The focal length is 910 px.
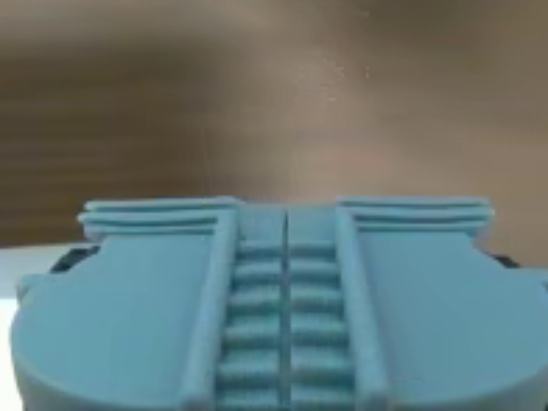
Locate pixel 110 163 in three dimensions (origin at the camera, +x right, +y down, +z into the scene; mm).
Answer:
(-53, -13, 298)

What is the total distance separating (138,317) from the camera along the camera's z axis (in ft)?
0.274

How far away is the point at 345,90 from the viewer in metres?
0.295

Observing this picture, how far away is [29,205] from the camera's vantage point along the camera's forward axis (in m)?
0.299

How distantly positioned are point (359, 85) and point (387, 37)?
0.017 metres

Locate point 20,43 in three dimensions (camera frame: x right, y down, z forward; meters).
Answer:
(-0.081, -0.052, 0.295)

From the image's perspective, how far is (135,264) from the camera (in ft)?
0.307

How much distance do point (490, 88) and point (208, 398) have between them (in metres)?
0.243

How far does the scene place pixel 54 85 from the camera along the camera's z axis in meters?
0.296

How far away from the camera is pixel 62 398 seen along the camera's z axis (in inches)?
2.84

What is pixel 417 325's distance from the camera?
0.081 metres

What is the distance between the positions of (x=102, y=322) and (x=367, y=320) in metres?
0.024

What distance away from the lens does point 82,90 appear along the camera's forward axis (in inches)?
11.65

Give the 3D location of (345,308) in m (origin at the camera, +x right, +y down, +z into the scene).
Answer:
(0.006, 0.009, 0.082)

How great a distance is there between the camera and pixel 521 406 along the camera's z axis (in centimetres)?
7.3
